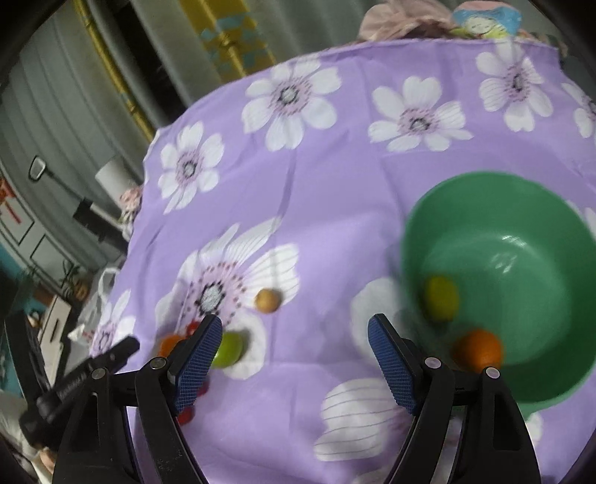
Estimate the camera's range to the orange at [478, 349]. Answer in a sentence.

From the viewpoint of this photo, the orange at [478, 349] is 11 cm away.

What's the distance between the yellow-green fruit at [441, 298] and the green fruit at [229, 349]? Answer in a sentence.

The segment joining the yellow-green fruit at [441, 298] and the green fruit at [229, 349] has a length of 20 cm.

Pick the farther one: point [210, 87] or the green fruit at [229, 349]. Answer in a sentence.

As for point [210, 87] and the green fruit at [229, 349], the farther away is point [210, 87].

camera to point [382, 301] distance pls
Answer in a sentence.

Point [382, 301] is at a depth of 18 cm.

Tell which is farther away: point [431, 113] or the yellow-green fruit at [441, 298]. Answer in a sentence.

Between the yellow-green fruit at [441, 298] and point [431, 113], the one that lies farther from the camera is point [431, 113].

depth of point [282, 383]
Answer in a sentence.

Measured from the camera, point [282, 383] is 19 cm away.

